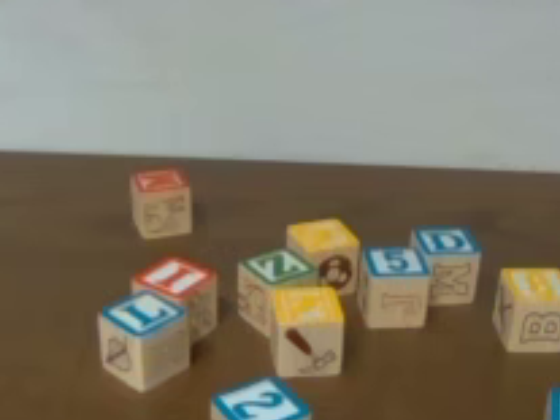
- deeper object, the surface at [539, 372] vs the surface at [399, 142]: surface at [399, 142]
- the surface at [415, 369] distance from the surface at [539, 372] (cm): 6
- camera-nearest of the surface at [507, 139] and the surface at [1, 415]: surface at [1, 415]
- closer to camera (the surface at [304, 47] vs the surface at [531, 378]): surface at [531, 378]
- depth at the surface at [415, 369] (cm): 41
